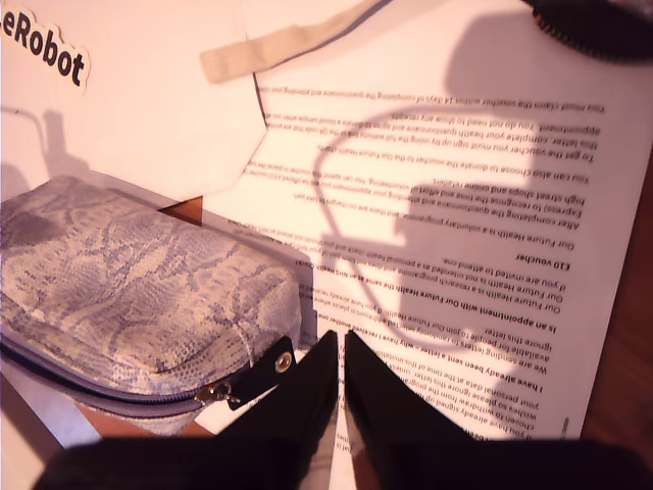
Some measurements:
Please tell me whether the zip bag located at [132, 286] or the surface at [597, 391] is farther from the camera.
zip bag located at [132, 286]
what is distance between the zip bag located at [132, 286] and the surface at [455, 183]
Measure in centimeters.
15.0
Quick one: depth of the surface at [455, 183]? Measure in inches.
7.6
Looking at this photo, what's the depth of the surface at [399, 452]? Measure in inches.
2.7
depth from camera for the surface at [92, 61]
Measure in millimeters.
295
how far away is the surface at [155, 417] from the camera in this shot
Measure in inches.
7.3
